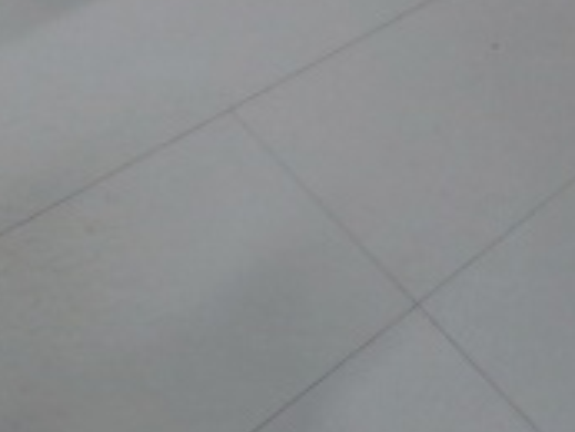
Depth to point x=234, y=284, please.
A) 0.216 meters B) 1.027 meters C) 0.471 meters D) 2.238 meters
A) 0.216 meters
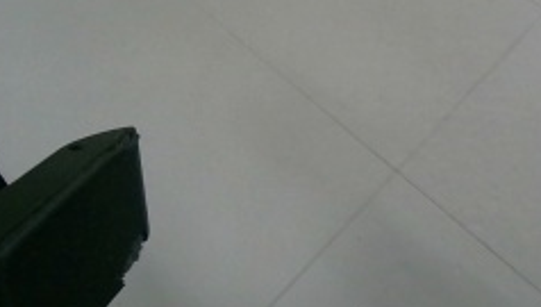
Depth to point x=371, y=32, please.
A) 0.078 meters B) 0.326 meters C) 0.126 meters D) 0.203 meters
D) 0.203 meters
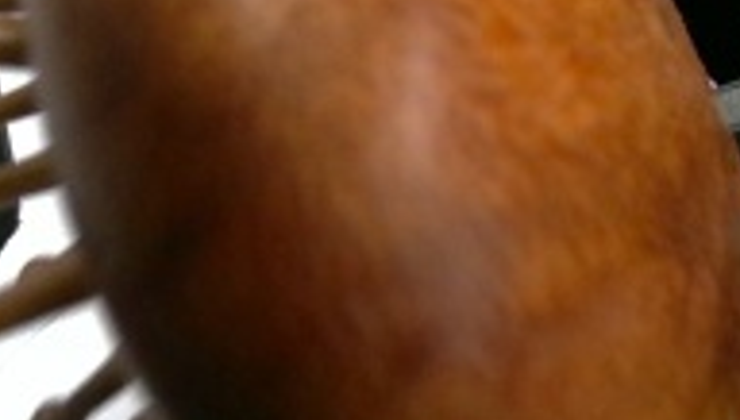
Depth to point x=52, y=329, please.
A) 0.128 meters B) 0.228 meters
B) 0.228 meters
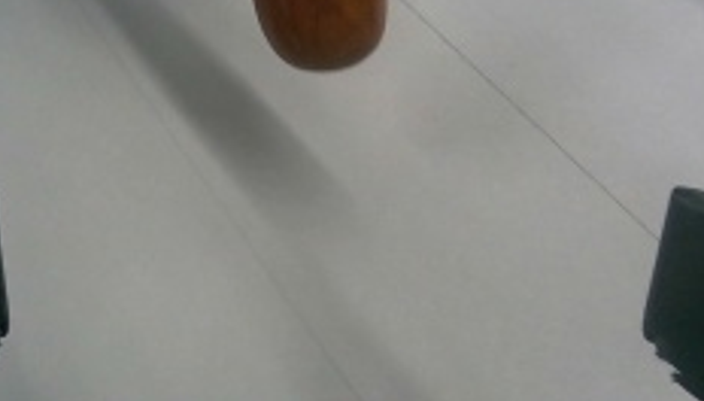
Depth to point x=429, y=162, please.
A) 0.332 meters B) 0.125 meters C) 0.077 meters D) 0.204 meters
D) 0.204 meters
